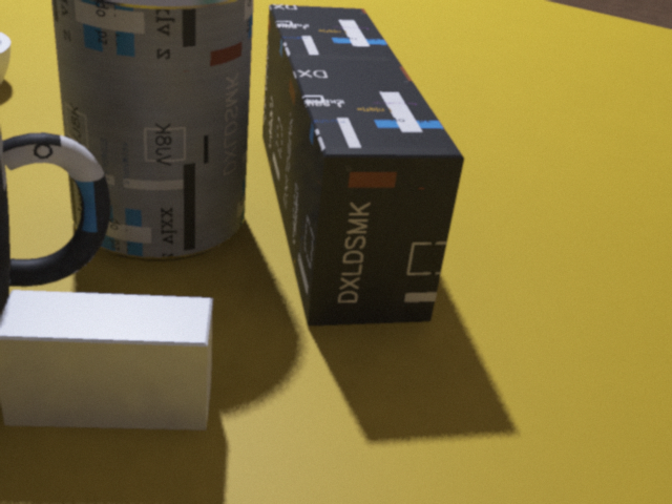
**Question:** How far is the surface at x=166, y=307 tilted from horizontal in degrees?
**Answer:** ~0 deg

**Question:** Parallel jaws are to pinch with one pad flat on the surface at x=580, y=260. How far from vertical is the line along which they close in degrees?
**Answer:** ~0 deg

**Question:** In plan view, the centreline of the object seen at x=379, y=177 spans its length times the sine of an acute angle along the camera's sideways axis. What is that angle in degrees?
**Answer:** ~14 deg

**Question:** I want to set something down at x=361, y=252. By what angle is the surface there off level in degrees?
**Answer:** ~90 deg

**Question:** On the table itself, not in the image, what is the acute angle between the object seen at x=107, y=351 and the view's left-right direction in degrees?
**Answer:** ~4 deg

